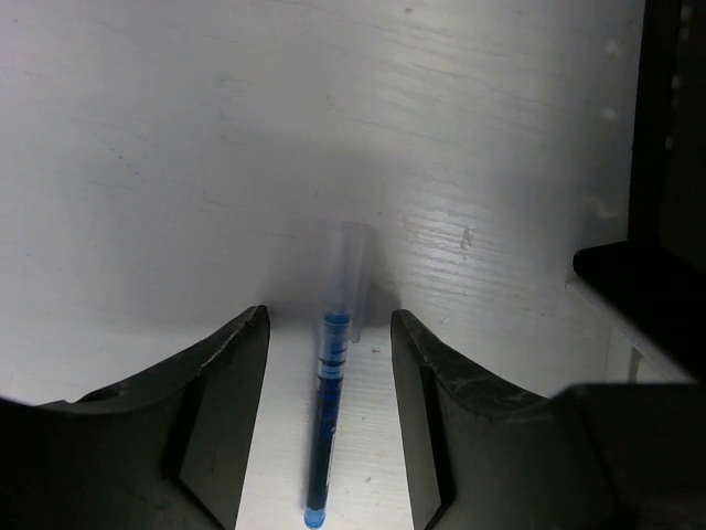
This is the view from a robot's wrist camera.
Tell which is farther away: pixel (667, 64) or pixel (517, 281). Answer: Pixel (517, 281).
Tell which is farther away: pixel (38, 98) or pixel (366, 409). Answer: Pixel (366, 409).
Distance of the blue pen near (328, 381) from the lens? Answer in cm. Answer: About 15.7 cm.
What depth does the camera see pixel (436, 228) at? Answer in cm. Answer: About 13.9 cm.
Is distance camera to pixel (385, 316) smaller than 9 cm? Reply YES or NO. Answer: NO.
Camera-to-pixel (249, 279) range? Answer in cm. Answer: About 14.6 cm.
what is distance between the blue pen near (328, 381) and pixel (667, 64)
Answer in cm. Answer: About 13.9 cm.
